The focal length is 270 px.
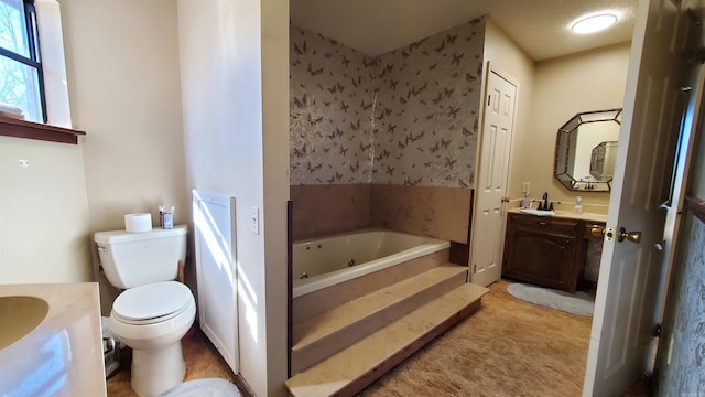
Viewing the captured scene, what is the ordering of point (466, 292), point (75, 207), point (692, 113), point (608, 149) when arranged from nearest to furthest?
point (692, 113)
point (75, 207)
point (466, 292)
point (608, 149)

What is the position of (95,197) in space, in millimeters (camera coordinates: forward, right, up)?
(1680, -1619, 3)

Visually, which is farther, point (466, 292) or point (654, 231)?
point (466, 292)

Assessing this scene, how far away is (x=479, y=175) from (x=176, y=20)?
2.69 meters

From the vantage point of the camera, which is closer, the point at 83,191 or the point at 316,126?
the point at 83,191

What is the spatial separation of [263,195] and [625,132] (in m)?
1.47

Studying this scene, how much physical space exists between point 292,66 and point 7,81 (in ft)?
5.66

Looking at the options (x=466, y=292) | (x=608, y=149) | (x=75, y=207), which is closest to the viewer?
(x=75, y=207)

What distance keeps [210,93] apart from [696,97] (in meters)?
2.35

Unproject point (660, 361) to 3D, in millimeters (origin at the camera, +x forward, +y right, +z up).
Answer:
(1386, 1599, -844)

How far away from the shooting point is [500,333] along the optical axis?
6.48 feet

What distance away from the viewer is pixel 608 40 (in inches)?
101

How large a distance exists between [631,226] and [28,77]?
3.09 m

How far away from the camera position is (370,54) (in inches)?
119

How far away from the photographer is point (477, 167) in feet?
8.00

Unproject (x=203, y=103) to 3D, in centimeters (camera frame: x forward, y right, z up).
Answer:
(162, -91, 58)

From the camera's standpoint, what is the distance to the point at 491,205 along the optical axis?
2.68 metres

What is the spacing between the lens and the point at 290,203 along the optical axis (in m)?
1.22

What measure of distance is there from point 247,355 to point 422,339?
107cm

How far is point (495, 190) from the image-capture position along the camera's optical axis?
2.70 meters

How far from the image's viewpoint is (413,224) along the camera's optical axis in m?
2.91

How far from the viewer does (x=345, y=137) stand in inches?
115

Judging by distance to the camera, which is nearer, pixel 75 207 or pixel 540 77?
pixel 75 207
